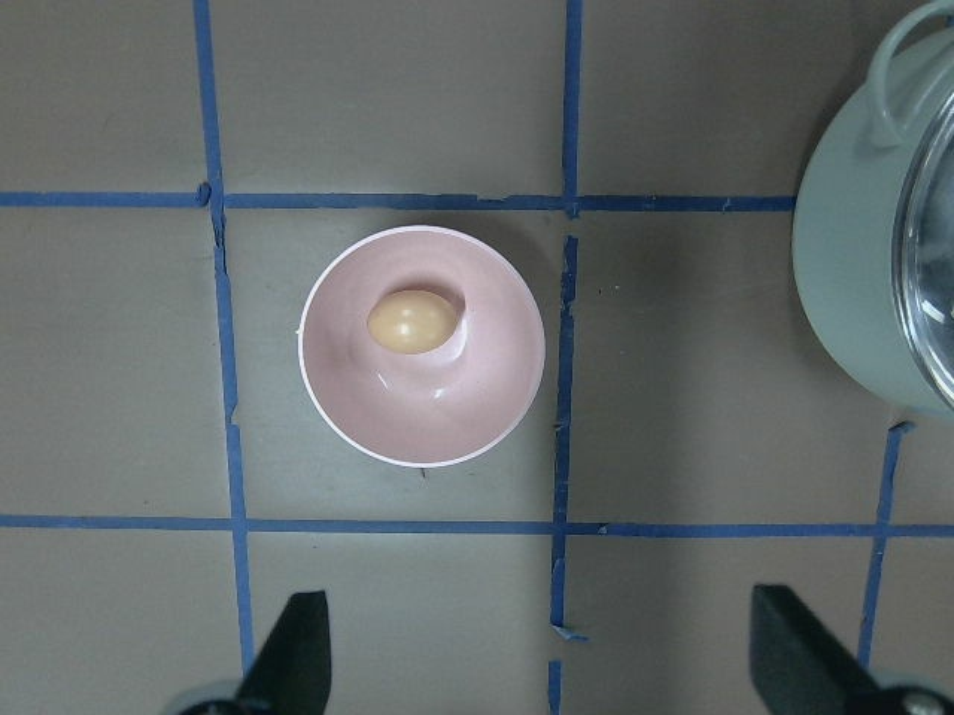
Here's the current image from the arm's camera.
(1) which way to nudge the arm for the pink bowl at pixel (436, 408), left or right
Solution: left
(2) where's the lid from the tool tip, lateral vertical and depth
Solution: right 0.210 meters, then up 0.106 meters, then forward 0.201 meters
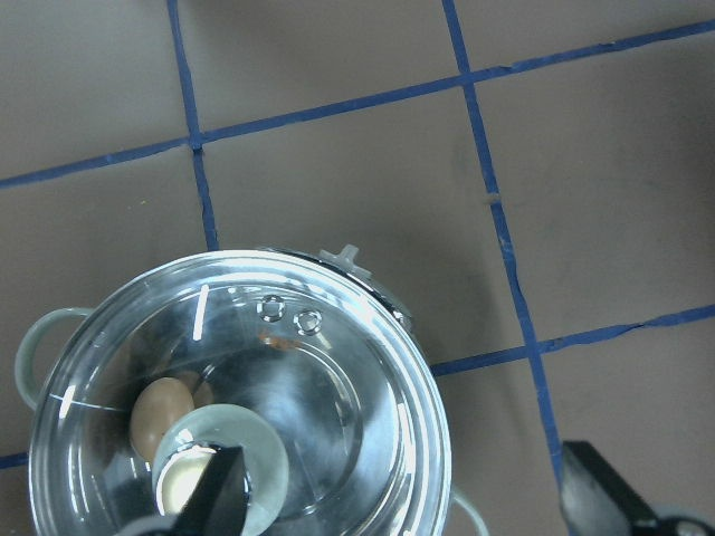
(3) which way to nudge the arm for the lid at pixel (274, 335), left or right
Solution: left
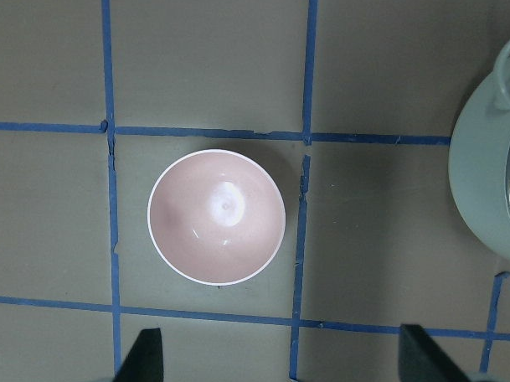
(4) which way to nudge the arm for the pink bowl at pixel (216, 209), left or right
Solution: left
